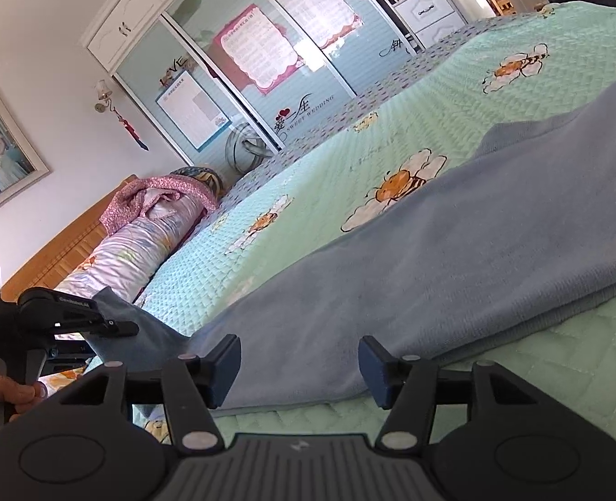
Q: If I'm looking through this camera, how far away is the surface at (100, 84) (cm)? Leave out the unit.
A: 220.2
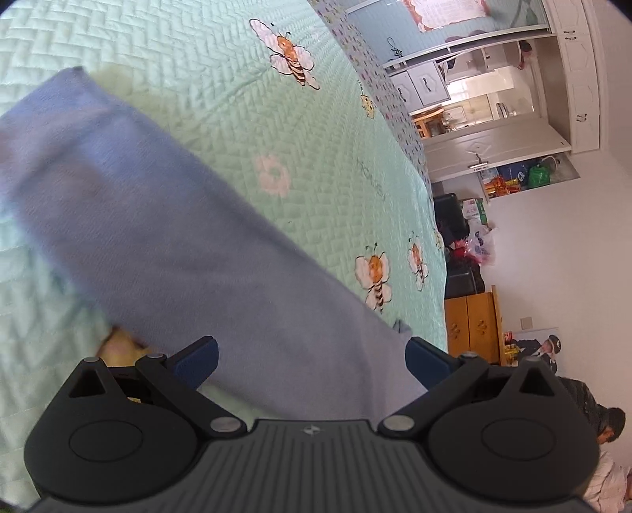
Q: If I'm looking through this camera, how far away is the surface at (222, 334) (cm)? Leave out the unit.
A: 18.8
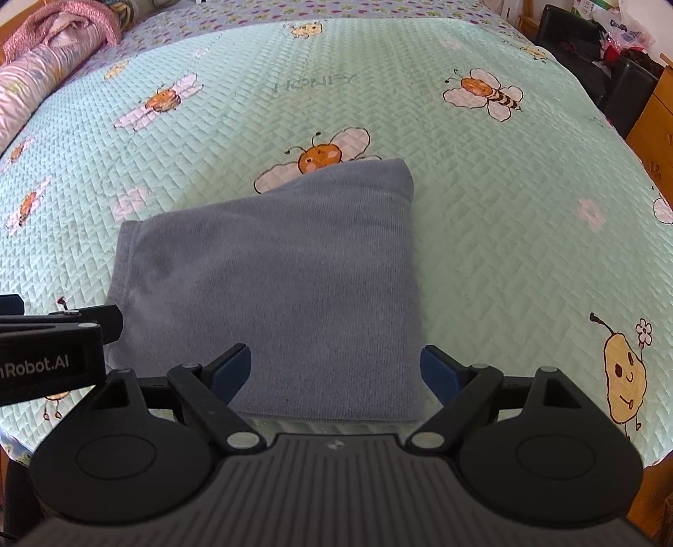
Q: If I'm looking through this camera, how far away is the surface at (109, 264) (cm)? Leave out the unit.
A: 28.1
